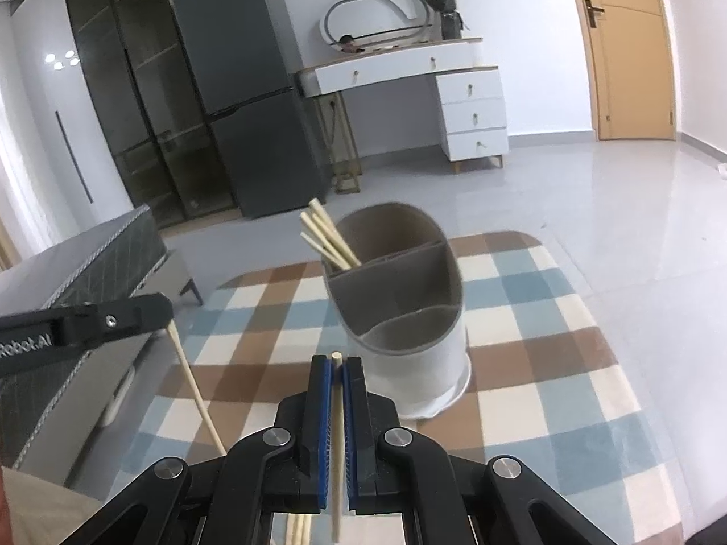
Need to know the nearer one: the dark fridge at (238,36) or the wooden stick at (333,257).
The wooden stick
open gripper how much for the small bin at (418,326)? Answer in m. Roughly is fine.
0.10 m
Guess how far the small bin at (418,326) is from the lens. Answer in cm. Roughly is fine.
27 cm
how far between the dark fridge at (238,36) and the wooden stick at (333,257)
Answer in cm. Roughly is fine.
160 cm
